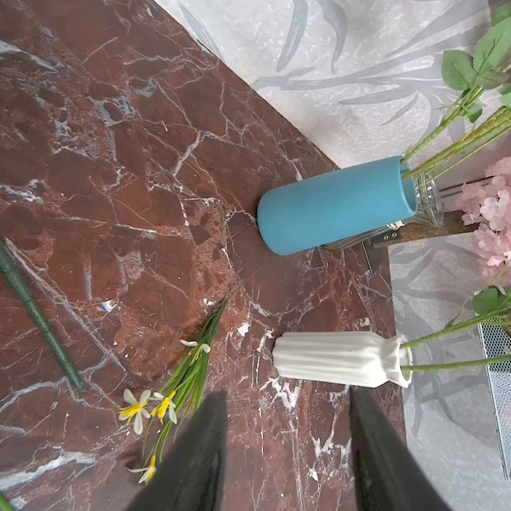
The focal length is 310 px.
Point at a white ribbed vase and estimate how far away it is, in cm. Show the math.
Location: (345, 357)
Endpoints: (273, 349), (411, 363)
Span in pixels = sqrt((411 - 273)^2 + (363 - 349)^2) = 139 px
True span ≈ 17.9 cm
Distance from the camera = focal length * true span / span in pixels = 310 * 17.9 / 139 = 39.9 cm
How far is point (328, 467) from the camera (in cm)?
50.0
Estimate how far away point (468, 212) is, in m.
0.648
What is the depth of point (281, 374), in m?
0.448
